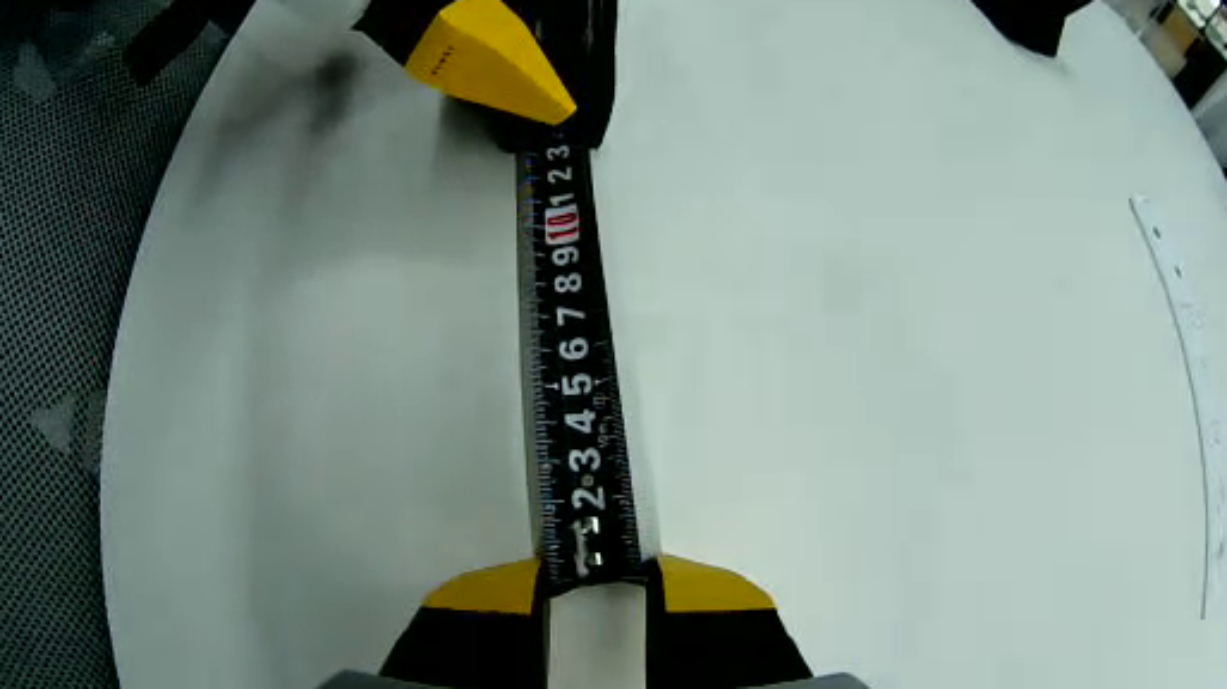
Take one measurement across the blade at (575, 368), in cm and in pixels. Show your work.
Actual span: about 2.4 cm
Edge pixels: (524, 375), (616, 363)
Span in the image = sqrt((616 - 524)^2 + (375 - 363)^2) = 93 px
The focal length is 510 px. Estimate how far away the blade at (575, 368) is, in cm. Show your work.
Depth = focal length * actual span / span in the image = 510 * 2.4 / 93 = 13.2 cm
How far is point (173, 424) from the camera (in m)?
0.135
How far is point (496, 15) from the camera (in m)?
0.121
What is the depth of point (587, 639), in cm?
11.9
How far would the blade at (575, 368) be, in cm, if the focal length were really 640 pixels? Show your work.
Depth = focal length * actual span / span in the image = 640 * 2.4 / 93 = 16.5 cm
